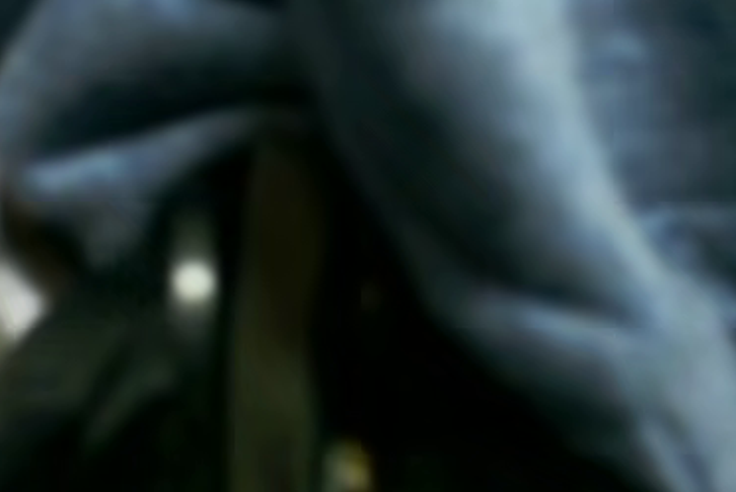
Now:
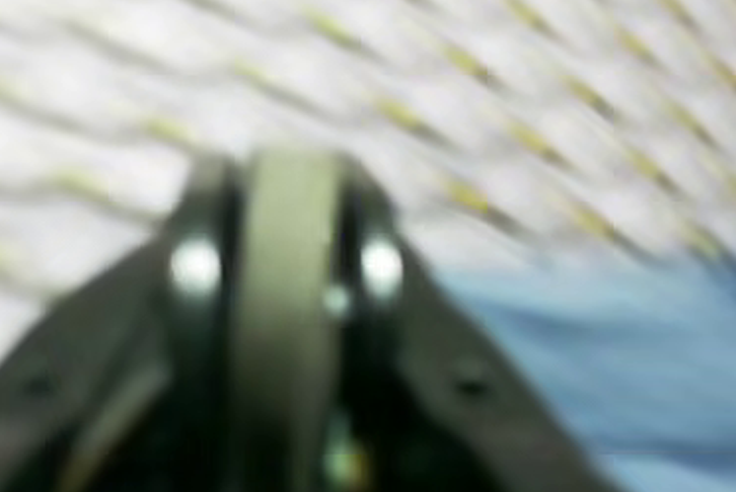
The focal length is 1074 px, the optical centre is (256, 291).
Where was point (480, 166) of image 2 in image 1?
out of view
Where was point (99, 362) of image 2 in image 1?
on the gripper
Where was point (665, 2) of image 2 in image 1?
out of view
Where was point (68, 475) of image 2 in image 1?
on the gripper
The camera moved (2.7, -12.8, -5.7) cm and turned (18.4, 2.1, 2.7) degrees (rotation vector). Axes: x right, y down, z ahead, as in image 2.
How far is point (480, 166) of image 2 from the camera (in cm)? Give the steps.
In image 1: out of view, so can't triangulate
Estimated depth ≈ 25.4 cm
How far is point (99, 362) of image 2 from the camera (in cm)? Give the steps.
In image 1: it moves with the camera, so can't triangulate
Estimated depth ≈ 9.0 cm
